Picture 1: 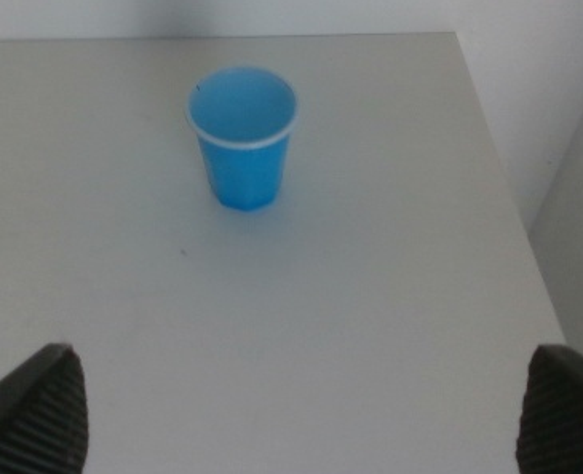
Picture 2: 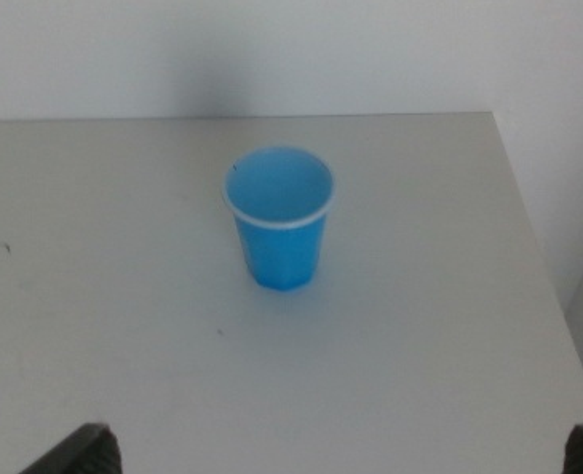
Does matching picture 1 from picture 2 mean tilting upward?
No
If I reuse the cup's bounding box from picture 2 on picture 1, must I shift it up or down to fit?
Up
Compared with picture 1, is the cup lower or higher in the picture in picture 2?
Lower
